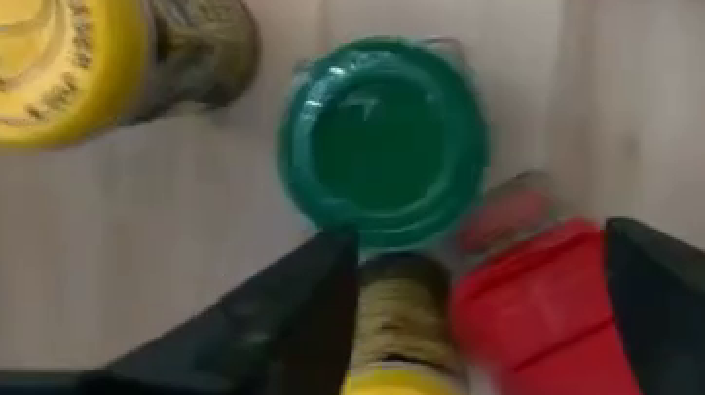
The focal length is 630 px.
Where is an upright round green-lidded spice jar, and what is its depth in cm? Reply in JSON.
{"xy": [380, 143], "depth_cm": 13.8}
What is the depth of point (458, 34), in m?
0.239
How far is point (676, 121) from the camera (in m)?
0.244
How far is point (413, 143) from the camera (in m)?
0.138
